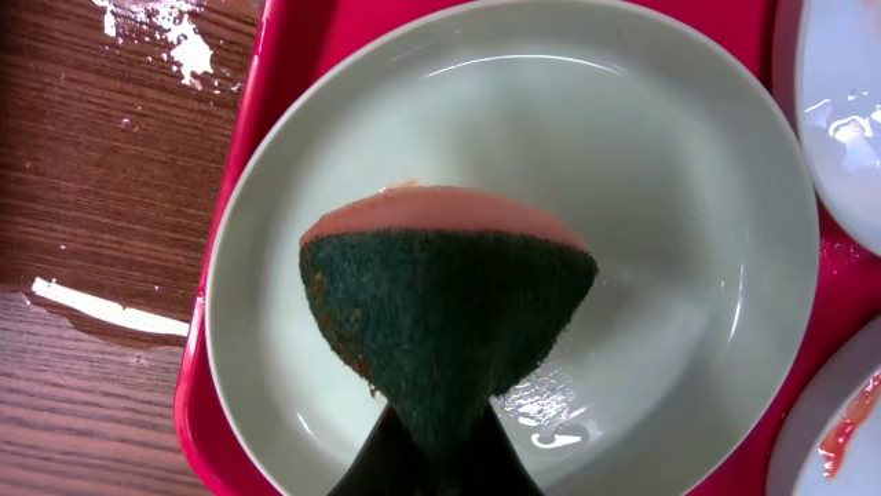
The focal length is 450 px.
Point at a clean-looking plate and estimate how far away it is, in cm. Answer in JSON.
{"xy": [567, 105], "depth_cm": 13.3}
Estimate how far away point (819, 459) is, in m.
0.193
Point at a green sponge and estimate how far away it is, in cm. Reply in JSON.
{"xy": [445, 305], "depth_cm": 6.8}
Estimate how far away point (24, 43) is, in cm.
11.4
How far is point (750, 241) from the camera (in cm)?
14.8
